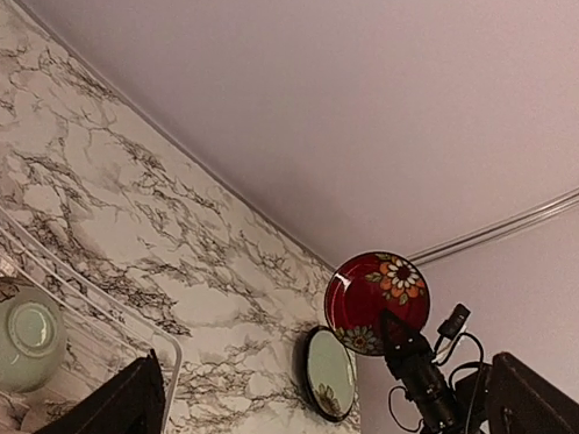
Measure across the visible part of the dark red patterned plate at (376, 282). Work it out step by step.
Real size ≈ 16.1 cm
Opposite edges: (332, 328), (419, 272)
Size in the image = sqrt((419 - 332)^2 + (328 - 272)^2) = 103 px
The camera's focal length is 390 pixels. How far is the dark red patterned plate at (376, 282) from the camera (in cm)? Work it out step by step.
Distance = focal length * real size / size in the image = 390 * 16.1 / 103 = 61.0 cm
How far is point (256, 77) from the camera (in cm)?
62.1
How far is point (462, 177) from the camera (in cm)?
83.5
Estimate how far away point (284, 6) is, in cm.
53.3
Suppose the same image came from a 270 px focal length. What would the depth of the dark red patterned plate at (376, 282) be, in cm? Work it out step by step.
Distance = focal length * real size / size in the image = 270 * 16.1 / 103 = 42.2 cm
